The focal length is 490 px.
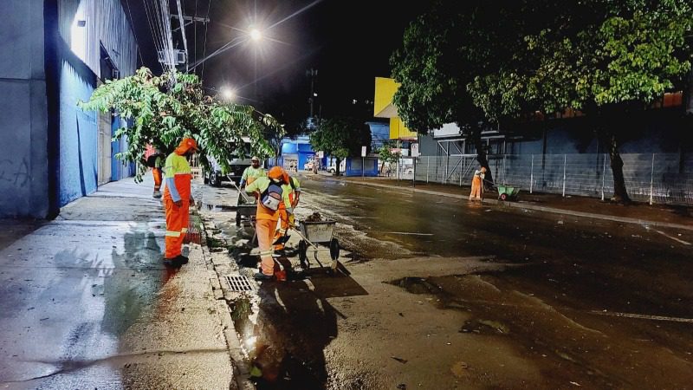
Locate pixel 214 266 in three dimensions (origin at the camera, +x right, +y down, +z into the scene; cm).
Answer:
(-200, 108, 736)

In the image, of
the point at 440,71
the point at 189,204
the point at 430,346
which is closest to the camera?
the point at 430,346

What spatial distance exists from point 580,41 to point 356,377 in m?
15.3

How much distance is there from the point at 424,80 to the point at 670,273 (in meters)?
18.1

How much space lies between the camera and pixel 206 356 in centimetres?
400

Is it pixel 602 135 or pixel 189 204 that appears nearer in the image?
pixel 189 204

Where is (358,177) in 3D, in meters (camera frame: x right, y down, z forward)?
(1.11, -1.69, 46.38)

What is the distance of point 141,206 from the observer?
1342 centimetres

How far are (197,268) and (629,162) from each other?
2005 cm

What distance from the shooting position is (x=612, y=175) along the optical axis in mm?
20641

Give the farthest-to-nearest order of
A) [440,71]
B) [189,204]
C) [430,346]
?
[440,71] > [189,204] > [430,346]

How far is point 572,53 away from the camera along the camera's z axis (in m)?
15.8

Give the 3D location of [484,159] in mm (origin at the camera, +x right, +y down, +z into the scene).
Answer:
(7251, -1887, 25547)

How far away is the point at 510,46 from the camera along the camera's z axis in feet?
61.5

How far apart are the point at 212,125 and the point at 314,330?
601 cm

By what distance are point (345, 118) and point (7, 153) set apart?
36.8 metres

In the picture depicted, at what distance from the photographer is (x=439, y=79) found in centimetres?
2277

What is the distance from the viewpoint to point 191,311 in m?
5.07

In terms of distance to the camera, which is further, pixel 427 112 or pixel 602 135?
pixel 427 112

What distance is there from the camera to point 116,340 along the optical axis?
13.9ft

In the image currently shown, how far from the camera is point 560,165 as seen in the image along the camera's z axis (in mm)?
24156

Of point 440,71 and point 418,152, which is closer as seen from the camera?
point 440,71

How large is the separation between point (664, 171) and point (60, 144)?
20.9 m
